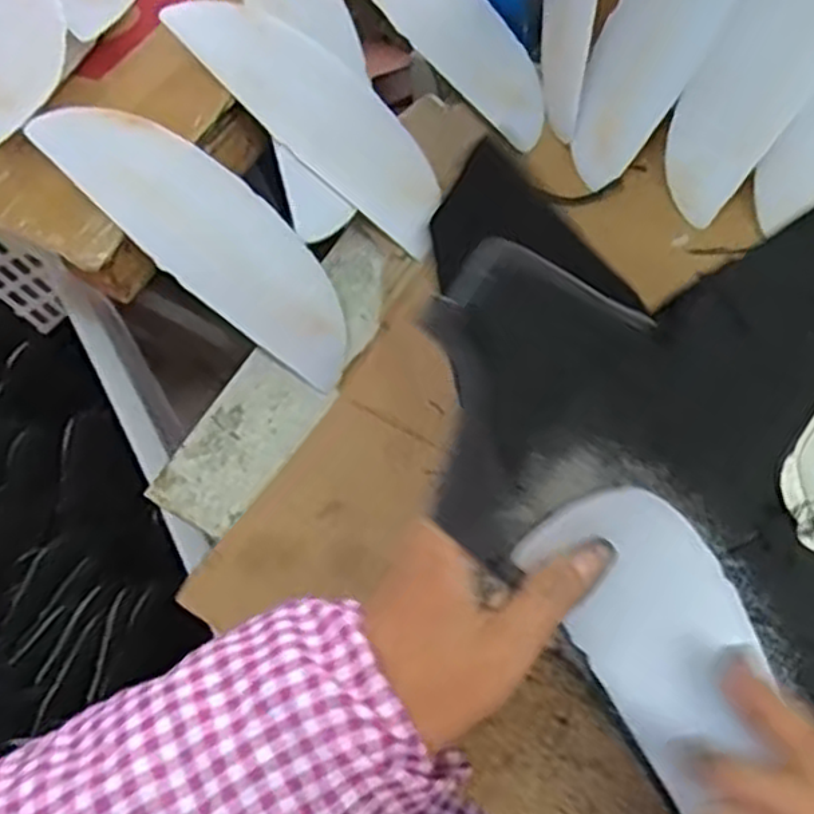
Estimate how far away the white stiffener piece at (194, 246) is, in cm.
48.2
